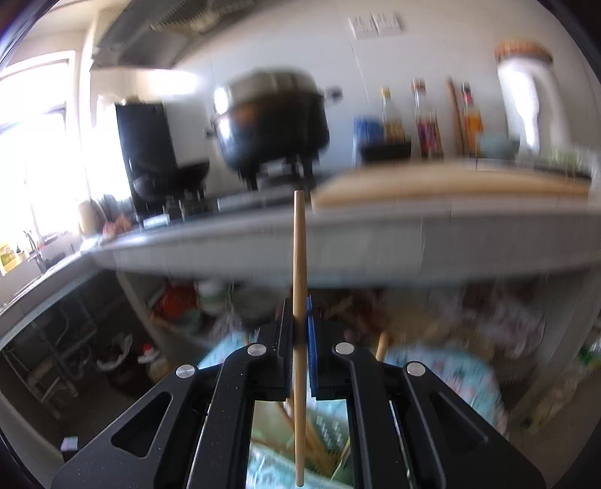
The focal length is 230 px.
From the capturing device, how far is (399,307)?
1.640ft

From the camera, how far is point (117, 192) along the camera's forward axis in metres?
1.037

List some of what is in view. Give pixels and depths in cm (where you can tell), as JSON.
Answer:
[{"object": "blurry green holder", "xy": [322, 444]}, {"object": "single chopstick", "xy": [299, 263], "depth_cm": 12.8}]

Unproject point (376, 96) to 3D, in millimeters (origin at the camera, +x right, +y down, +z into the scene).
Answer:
(259, -500, 611)

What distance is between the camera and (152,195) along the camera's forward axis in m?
0.632

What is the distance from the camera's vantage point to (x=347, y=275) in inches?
10.92

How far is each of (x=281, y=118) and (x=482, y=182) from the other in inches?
14.91

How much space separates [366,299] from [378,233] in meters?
0.394

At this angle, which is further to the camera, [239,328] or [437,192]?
[239,328]

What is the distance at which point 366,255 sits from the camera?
25.6 cm

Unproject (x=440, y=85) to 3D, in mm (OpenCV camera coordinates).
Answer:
(459, -529, 500)

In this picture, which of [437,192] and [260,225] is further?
[260,225]

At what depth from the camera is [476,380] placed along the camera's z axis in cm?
25.0

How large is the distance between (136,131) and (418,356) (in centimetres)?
132.0

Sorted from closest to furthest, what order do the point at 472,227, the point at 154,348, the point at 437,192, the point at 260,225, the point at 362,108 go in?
the point at 472,227 → the point at 437,192 → the point at 260,225 → the point at 362,108 → the point at 154,348

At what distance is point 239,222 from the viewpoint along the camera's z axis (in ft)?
1.056

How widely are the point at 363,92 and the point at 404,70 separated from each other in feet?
0.561

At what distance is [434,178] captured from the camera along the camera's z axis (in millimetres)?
242
